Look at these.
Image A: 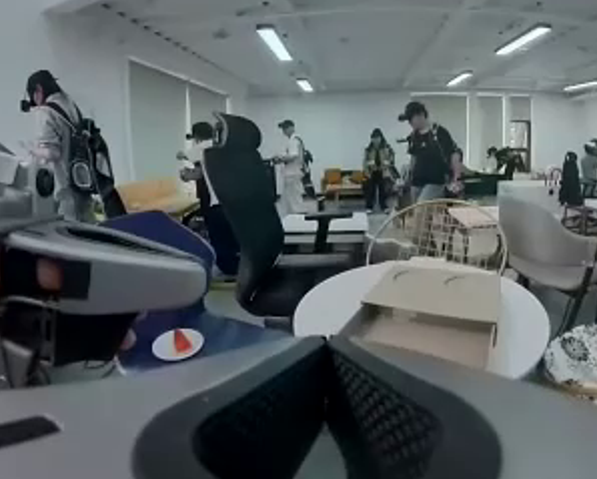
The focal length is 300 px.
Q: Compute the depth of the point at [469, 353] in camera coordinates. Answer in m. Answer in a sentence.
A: The camera sees the point at [469, 353] at a depth of 0.40 metres.
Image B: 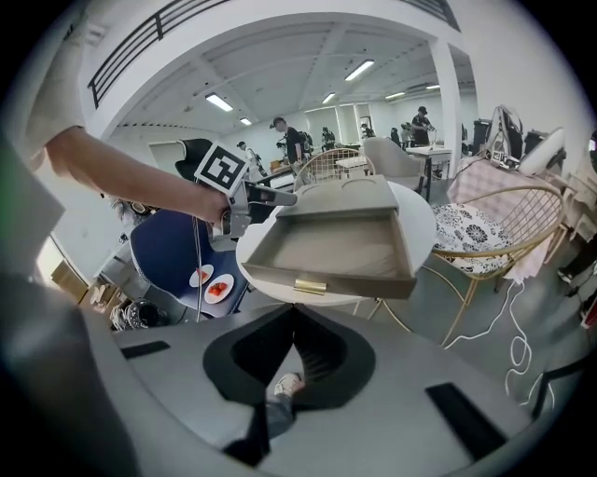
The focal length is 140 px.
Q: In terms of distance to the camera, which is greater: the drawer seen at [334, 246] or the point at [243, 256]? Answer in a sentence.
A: Between the point at [243, 256] and the drawer seen at [334, 246], the one that lies farther from the camera is the point at [243, 256].
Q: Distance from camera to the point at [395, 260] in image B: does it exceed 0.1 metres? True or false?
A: true
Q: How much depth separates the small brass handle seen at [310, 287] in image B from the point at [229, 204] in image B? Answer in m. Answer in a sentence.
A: Along the depth axis, the point at [229, 204] in image B lies beyond the small brass handle seen at [310, 287] in image B by 0.06 metres.
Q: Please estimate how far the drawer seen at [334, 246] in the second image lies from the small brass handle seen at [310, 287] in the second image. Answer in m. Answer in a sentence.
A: The real-world distance between the drawer seen at [334, 246] in the second image and the small brass handle seen at [310, 287] in the second image is approximately 0.09 metres.
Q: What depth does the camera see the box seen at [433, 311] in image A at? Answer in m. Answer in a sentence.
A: Measured from the camera, the box seen at [433, 311] in image A is 0.49 metres away.
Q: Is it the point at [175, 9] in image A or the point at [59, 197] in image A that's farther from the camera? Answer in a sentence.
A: Ranking the point at [175, 9] in image A and the point at [59, 197] in image A by depth, the farther comes out as the point at [175, 9] in image A.
